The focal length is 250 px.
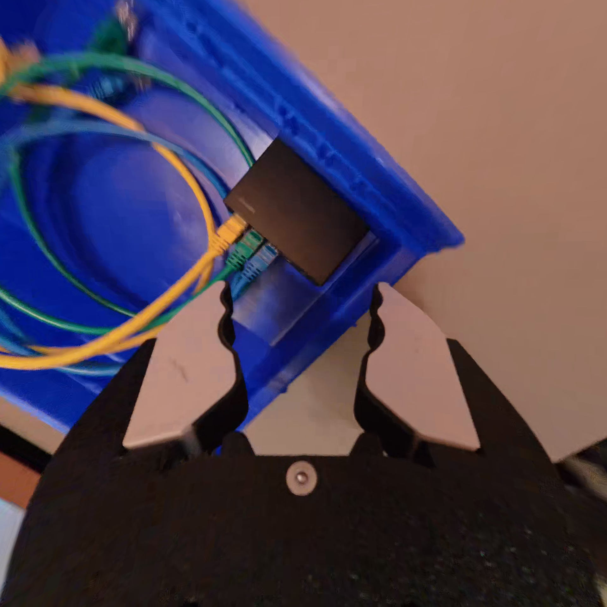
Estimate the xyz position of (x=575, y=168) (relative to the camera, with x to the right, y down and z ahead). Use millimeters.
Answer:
(185, -92, 173)

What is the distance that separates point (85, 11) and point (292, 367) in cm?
26.6

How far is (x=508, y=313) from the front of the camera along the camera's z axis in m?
0.212

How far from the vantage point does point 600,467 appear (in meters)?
0.273

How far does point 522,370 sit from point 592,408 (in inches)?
3.26

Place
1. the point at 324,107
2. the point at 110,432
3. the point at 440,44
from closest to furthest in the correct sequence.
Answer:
the point at 110,432 → the point at 324,107 → the point at 440,44

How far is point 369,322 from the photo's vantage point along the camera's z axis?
22.3cm

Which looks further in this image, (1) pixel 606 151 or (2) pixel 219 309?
(1) pixel 606 151

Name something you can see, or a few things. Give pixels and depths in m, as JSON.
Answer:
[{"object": "bin", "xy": [361, 157], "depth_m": 0.099}, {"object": "black switch", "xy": [295, 213], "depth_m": 0.163}]

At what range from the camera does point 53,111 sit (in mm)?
168

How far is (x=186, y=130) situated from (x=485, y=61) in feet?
0.652

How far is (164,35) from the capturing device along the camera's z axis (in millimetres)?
157

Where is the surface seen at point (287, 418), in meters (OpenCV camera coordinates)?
(-0.017, 0.120, 0.266)

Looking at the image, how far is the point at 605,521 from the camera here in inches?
10.41

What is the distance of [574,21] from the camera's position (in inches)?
5.85

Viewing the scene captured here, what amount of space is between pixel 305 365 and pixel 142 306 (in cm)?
15.7

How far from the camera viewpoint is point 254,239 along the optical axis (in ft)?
0.550

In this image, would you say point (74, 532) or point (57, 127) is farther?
point (57, 127)
